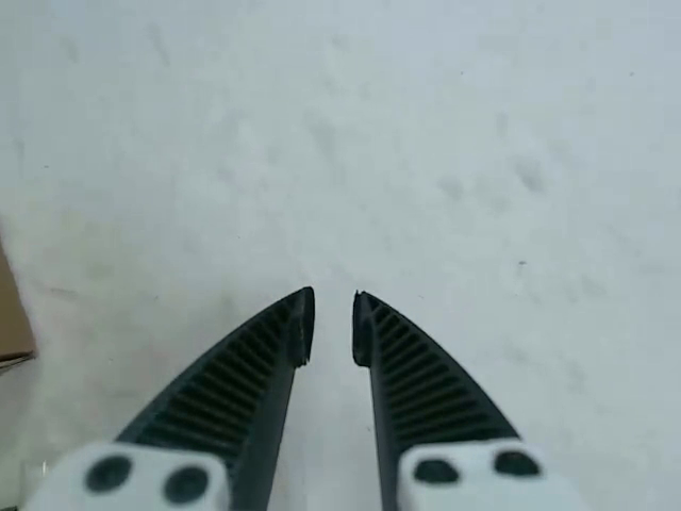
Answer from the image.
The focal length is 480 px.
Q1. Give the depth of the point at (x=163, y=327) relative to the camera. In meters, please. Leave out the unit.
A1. 0.19

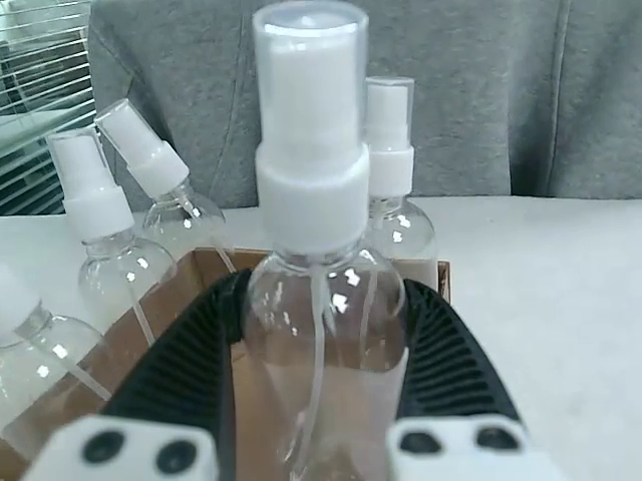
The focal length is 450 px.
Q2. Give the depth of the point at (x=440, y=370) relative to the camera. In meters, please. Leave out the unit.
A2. 0.10

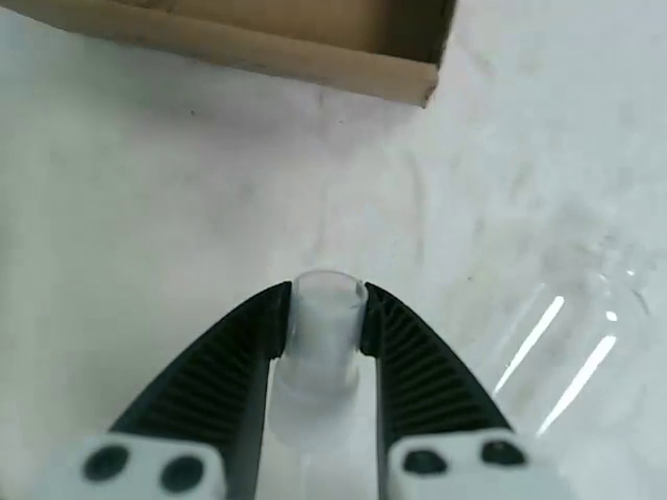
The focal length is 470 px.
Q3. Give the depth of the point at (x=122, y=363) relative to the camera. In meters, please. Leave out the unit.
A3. 0.22

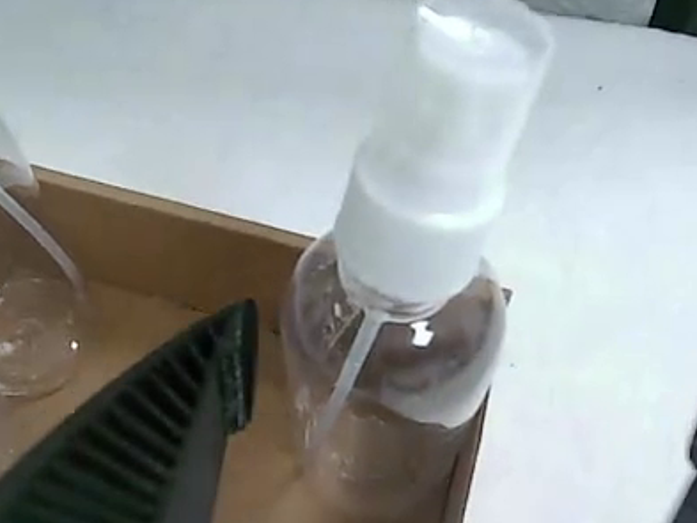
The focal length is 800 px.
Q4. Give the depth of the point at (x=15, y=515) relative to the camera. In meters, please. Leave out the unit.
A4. 0.09

